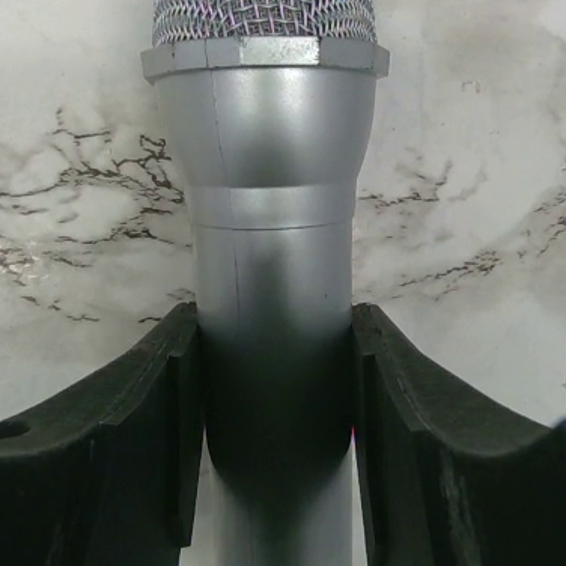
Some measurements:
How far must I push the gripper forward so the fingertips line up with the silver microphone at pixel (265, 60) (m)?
0.010 meters
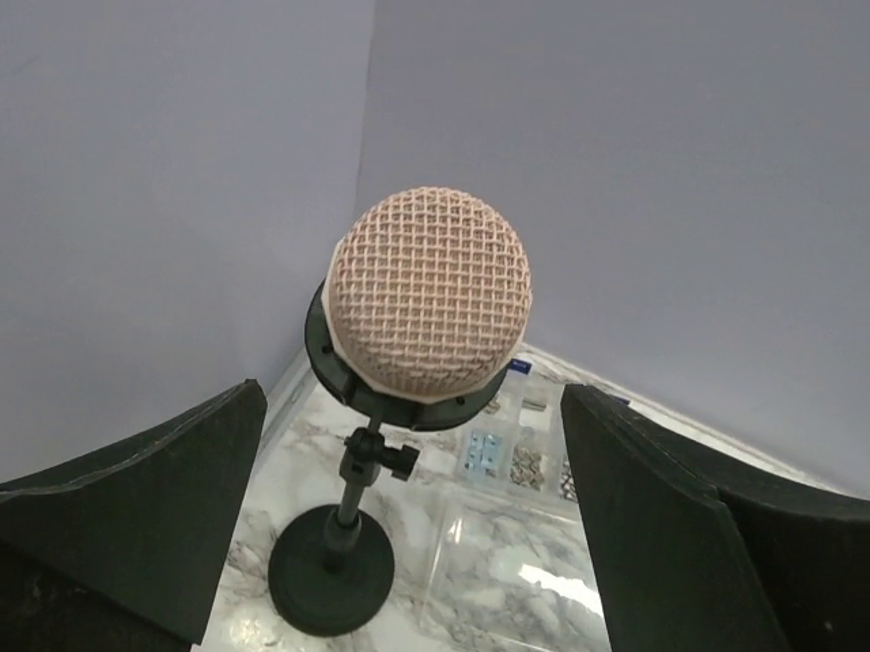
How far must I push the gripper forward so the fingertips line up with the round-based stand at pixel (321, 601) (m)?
0.031 meters
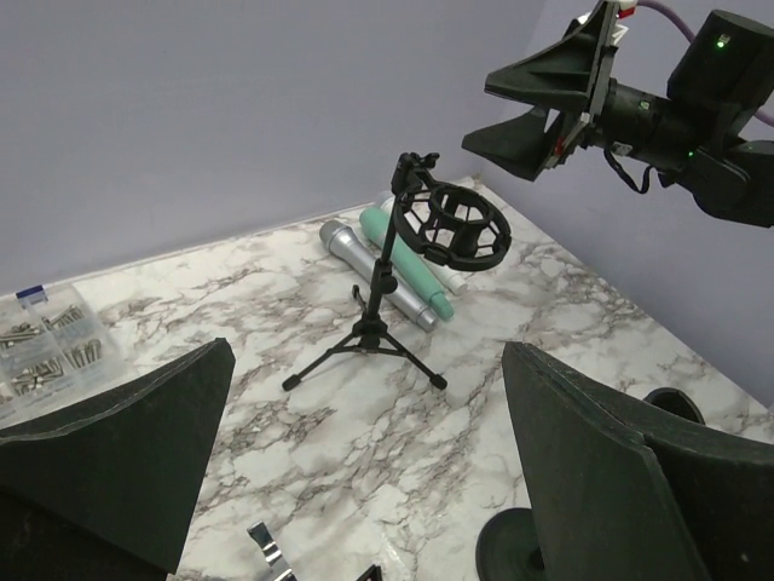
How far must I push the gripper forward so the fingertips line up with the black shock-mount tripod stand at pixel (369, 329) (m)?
0.248 meters
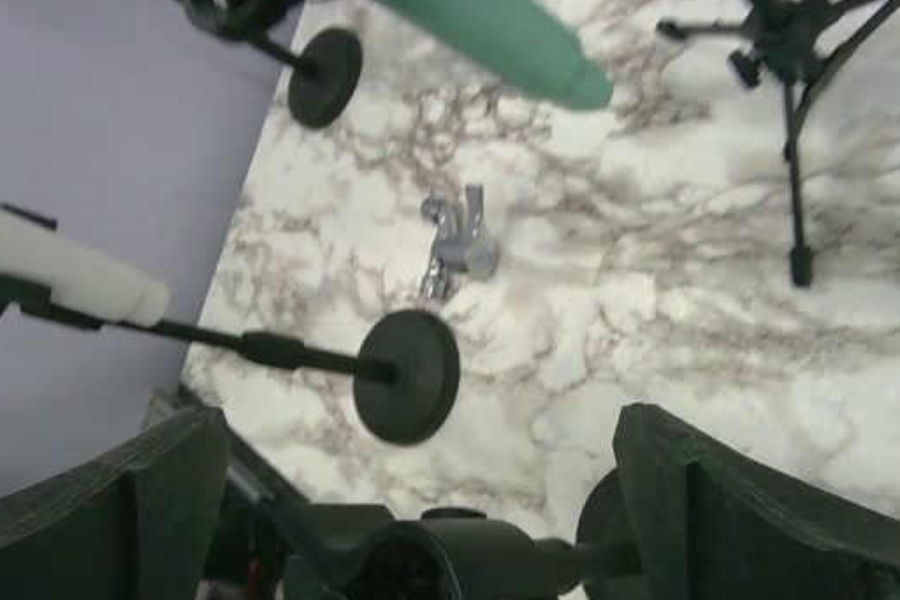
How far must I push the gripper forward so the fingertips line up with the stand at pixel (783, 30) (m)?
0.234 meters
